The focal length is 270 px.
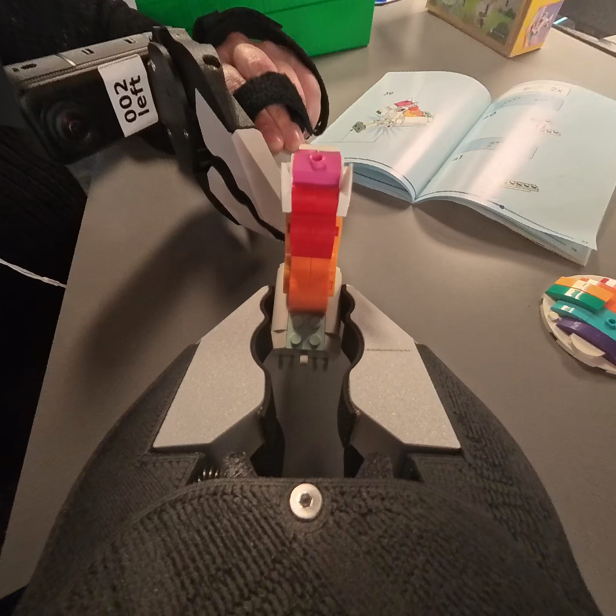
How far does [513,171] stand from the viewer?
0.667ft

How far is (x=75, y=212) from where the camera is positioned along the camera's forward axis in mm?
265

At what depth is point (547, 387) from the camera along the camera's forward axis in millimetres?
147

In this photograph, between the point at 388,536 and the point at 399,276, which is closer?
the point at 388,536

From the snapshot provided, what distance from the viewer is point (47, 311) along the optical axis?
22.5 cm

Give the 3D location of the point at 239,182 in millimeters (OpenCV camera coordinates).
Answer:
(-38, -70, 152)

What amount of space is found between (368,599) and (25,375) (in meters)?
0.28

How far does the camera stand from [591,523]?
0.12 metres

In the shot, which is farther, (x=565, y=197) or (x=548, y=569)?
(x=565, y=197)

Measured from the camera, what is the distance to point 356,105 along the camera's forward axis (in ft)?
0.96

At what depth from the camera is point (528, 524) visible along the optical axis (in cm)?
4.9

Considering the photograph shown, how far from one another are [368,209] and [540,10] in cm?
31.2

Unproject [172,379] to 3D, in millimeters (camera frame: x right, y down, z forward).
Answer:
(-40, 21, 81)

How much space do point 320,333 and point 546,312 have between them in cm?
14.6

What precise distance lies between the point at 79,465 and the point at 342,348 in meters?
0.16

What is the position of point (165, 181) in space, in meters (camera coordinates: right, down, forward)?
(-0.142, -0.126, 0.275)

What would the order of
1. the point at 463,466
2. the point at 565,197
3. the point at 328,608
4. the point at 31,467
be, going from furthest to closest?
1. the point at 565,197
2. the point at 31,467
3. the point at 463,466
4. the point at 328,608

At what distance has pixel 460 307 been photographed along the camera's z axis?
0.18 metres

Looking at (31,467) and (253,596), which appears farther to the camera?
(31,467)

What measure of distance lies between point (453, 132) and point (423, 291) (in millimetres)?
169

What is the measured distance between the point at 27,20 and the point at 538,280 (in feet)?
1.50

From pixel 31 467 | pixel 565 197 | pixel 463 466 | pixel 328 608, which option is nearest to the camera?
pixel 328 608

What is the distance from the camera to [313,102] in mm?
196
